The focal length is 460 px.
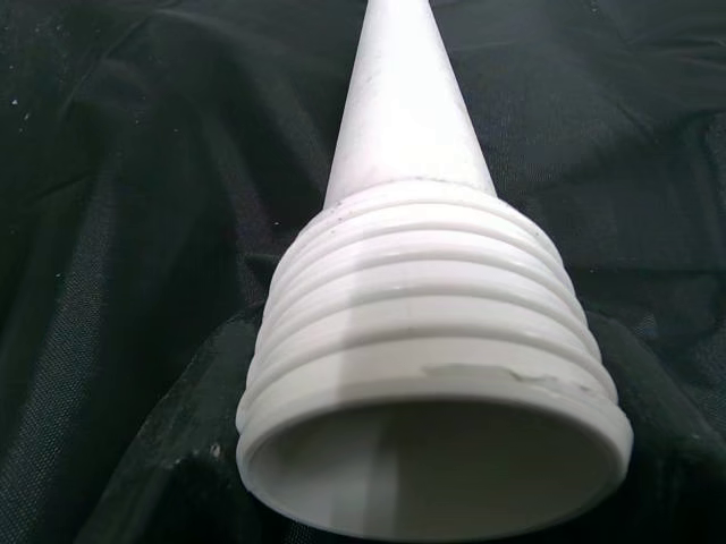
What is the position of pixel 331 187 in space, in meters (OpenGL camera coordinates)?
(-0.006, 0.015, -0.088)

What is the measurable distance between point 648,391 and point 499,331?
0.03 m

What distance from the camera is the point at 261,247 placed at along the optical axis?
11.8 cm

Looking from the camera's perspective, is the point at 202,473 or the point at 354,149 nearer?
the point at 202,473

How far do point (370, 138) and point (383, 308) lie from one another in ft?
0.15

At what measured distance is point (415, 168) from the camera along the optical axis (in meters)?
0.08

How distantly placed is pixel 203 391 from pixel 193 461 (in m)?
0.01

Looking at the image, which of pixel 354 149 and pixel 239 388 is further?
pixel 354 149

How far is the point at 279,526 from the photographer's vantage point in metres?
0.07

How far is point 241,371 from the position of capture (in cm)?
6.7

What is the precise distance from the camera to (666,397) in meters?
0.06

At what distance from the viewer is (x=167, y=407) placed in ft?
0.20

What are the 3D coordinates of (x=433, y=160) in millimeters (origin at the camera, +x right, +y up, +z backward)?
(12, 19, -80)

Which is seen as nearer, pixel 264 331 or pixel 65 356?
pixel 264 331

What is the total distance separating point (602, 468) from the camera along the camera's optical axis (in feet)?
0.19

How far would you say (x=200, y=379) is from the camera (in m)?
0.07

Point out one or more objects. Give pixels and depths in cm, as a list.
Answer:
- loose leg (431, 340): 5.1 cm

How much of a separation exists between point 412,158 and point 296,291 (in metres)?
0.03
